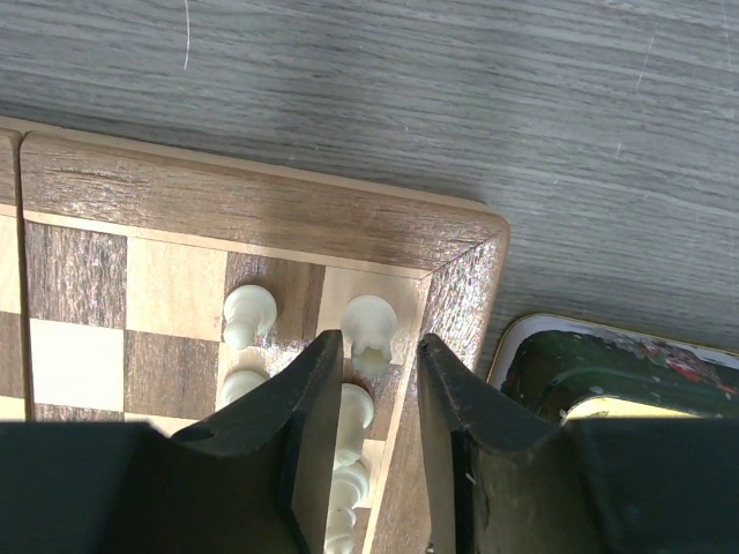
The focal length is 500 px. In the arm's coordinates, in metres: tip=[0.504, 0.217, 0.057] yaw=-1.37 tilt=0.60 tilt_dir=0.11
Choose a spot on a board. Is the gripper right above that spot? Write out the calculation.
Board: at (159, 225)
Spot straight below the gripper: (376, 342)
Error right in the picture ≈ -0.062 m
Error up in the picture ≈ 0.035 m
Picture right, in the arm's axes = (cos(yaw), sin(yaw)) = (cos(-1.37), sin(-1.37)) = (0.199, -0.980)
Picture up, in the arm's axes = (-sin(yaw), cos(yaw)) = (0.980, 0.199)
Move = error right * picture right + error up * picture up = -0.062 * (0.199, -0.980) + 0.035 * (0.980, 0.199) = (0.022, 0.068) m
Target = tip + move = (0.504, 0.217) + (0.022, 0.068) = (0.526, 0.285) m
Distance to move = sqrt(0.022^2 + 0.068^2) = 0.071 m
Lined up (within 0.02 m)? 0.071 >= 0.02, so no
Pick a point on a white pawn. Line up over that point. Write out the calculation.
White pawn: at (370, 322)
Spot straight below the gripper: (376, 342)
Error right in the picture ≈ -0.001 m
Error up in the picture ≈ 0.004 m
Picture right, in the arm's axes = (cos(yaw), sin(yaw)) = (cos(-1.37), sin(-1.37)) = (0.199, -0.980)
Picture up, in the arm's axes = (-sin(yaw), cos(yaw)) = (0.980, 0.199)
Move = error right * picture right + error up * picture up = -0.001 * (0.199, -0.980) + 0.004 * (0.980, 0.199) = (0.004, 0.002) m
Target = tip + move = (0.504, 0.217) + (0.004, 0.002) = (0.508, 0.219) m
Distance to move = sqrt(0.004^2 + 0.002^2) = 0.004 m
Lined up before moving (within 0.02 m)? 0.004 < 0.02, so yes
